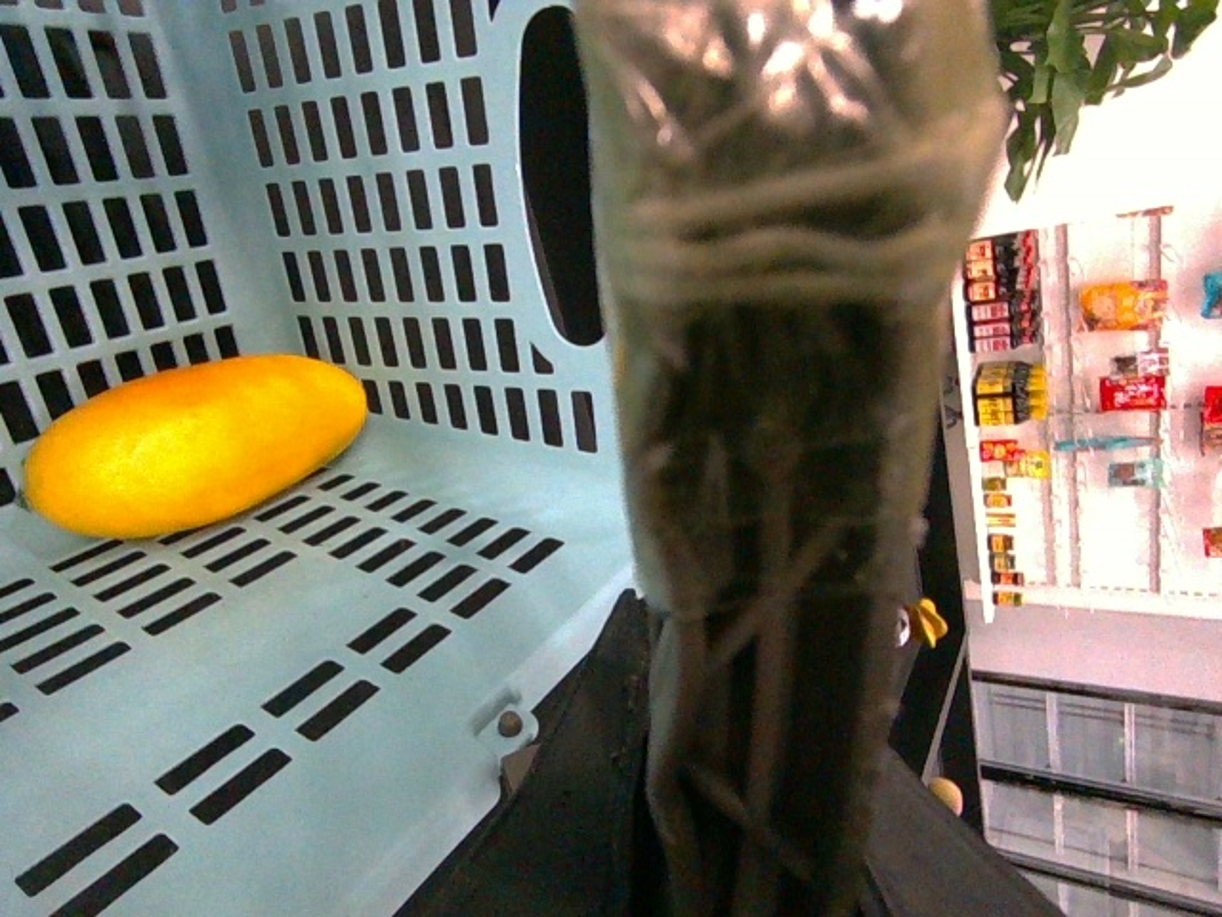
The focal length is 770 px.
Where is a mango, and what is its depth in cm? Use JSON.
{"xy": [191, 442], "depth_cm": 26.8}
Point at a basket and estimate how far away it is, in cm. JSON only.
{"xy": [287, 744], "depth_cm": 18.4}
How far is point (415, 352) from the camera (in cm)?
30.6
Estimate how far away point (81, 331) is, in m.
0.281
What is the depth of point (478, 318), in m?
0.287
